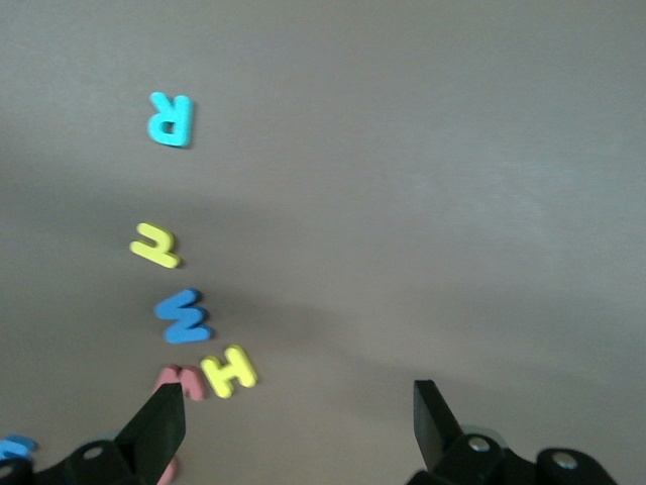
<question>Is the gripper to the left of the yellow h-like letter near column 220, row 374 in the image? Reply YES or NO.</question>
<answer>NO</answer>
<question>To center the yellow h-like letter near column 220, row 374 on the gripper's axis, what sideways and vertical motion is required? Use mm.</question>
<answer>left 65 millimetres and down 51 millimetres</answer>
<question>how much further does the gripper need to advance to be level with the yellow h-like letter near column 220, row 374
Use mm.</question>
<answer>120 millimetres</answer>
